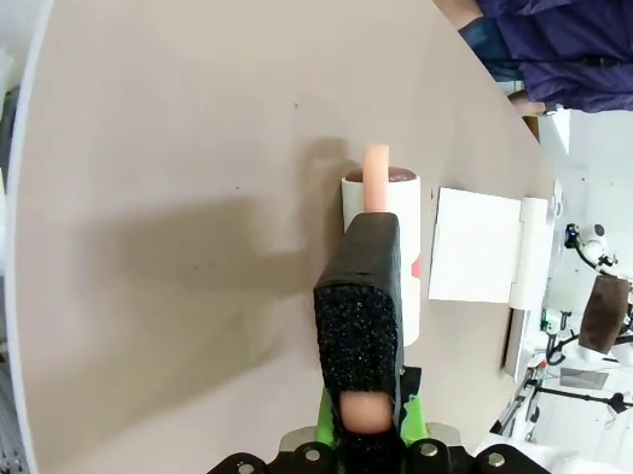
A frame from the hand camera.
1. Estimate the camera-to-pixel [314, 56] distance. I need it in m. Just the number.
0.23
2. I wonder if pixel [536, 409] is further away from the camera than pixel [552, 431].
No
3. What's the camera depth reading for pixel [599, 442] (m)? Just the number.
2.99
